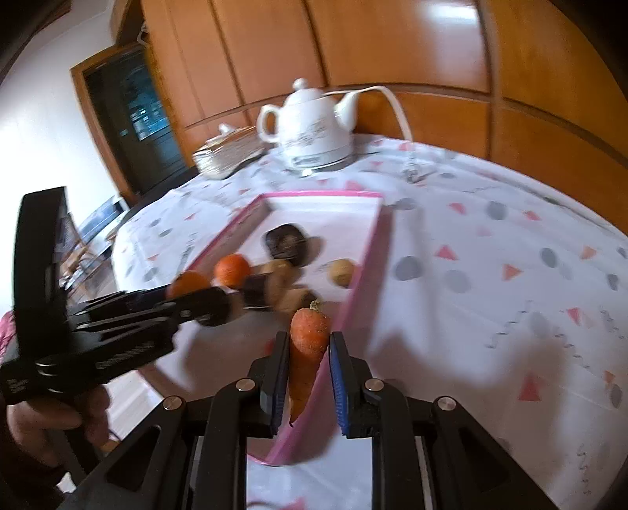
measured depth of the point at [477, 282]: 202 millimetres
range the point at [332, 205] to the carrot @ [306, 353]: 249 millimetres
Distance (the point at [213, 225], the point at [230, 264]): 191 millimetres
